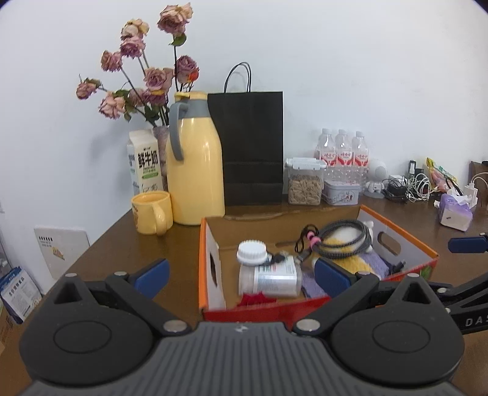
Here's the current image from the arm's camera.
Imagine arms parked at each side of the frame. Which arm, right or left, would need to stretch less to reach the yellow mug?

left

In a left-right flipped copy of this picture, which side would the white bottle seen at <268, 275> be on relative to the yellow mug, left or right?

left

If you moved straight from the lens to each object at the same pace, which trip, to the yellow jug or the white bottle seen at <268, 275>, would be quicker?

the white bottle

